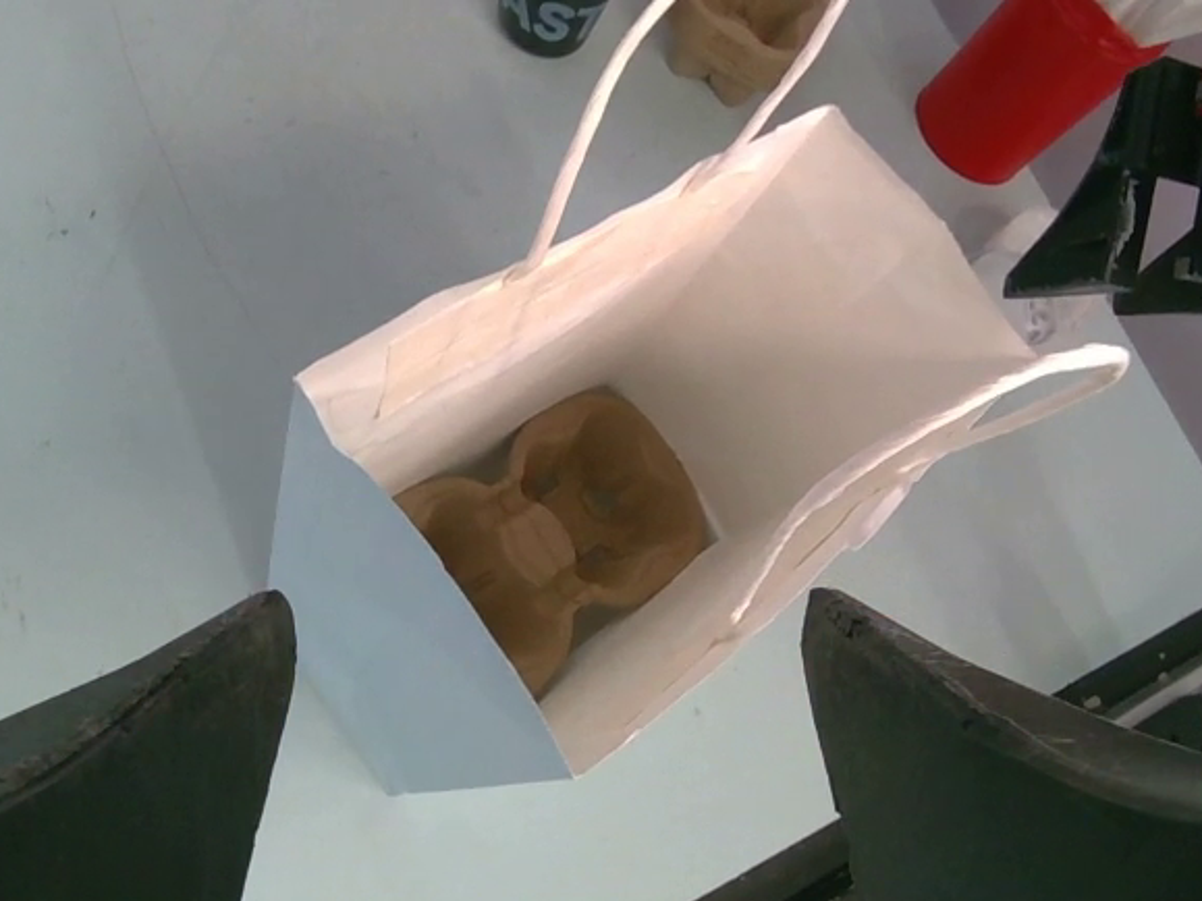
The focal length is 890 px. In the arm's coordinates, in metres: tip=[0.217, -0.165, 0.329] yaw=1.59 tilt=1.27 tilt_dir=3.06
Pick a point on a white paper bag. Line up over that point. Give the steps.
White paper bag: at (769, 302)
Going straight down, the gripper lands at: (353, 765)
Offset right in the image ≈ 0.137 m
Offset up in the image ≈ 0.172 m
Image right, in the arm's axes = (cos(yaw), sin(yaw)) = (cos(1.59), sin(1.59)) = (-0.019, 1.000)
Image up, in the arm's axes = (-sin(yaw), cos(yaw)) = (-1.000, -0.019)
Move = offset right × image right + offset up × image up = 0.137 × (-0.019, 1.000) + 0.172 × (-1.000, -0.019) = (-0.175, 0.134) m
New position = tip + move = (0.217, -0.165) + (-0.175, 0.134) = (0.042, -0.031) m
Distance to move = √((-0.175)² + 0.134²) = 0.220 m
Already lined up (within 0.02 m)? 0.220 ≥ 0.02, so no
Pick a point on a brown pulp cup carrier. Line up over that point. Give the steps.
Brown pulp cup carrier: at (609, 524)
Going straight down, the gripper lands at: (353, 765)
Offset right in the image ≈ 0.126 m
Offset up in the image ≈ 0.128 m
Image right, in the arm's axes = (cos(yaw), sin(yaw)) = (cos(1.59), sin(1.59)) = (-0.019, 1.000)
Image up, in the arm's axes = (-sin(yaw), cos(yaw)) = (-1.000, -0.019)
Move = offset right × image right + offset up × image up = 0.126 × (-0.019, 1.000) + 0.128 × (-1.000, -0.019) = (-0.130, 0.124) m
New position = tip + move = (0.217, -0.165) + (-0.130, 0.124) = (0.087, -0.041) m
Distance to move = √((-0.130)² + 0.124²) = 0.180 m
Already lined up (within 0.02 m)? 0.180 ≥ 0.02, so no
